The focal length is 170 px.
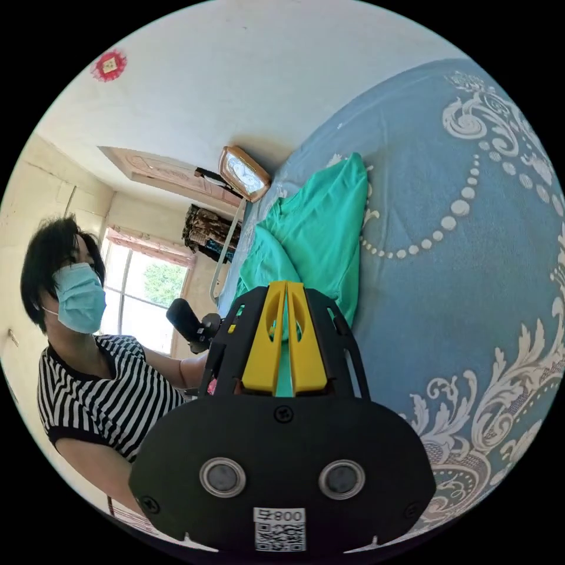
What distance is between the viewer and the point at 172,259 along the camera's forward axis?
9.247 feet

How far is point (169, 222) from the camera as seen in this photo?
269.0 cm

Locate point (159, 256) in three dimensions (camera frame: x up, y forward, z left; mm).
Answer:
(602, 2705, 2499)

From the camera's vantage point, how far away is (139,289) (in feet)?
9.228

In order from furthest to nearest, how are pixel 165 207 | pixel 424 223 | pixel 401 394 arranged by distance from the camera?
pixel 165 207 → pixel 424 223 → pixel 401 394

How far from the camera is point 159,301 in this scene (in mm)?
3061

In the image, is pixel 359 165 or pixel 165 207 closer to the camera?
pixel 359 165

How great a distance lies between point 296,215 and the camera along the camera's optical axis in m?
0.424

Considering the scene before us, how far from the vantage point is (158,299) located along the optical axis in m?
3.038

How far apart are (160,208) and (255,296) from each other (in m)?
3.835

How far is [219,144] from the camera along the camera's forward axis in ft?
2.473

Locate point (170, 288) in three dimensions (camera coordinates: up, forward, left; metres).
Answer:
(-0.033, 3.112, 2.498)

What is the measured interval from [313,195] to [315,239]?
13.7 cm

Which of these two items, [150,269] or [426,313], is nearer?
[426,313]

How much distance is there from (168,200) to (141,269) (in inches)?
64.74

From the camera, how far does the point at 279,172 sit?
790 mm

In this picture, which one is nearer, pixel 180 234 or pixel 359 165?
pixel 359 165

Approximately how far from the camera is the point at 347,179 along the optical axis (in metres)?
0.248

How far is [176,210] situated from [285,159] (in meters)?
3.041

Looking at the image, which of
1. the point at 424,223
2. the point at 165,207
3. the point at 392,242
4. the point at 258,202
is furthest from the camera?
the point at 165,207

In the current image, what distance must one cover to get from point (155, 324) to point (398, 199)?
4.402 meters

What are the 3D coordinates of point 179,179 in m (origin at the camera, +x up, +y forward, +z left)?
(1.346, 1.564, 1.323)

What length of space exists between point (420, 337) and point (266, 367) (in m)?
0.142
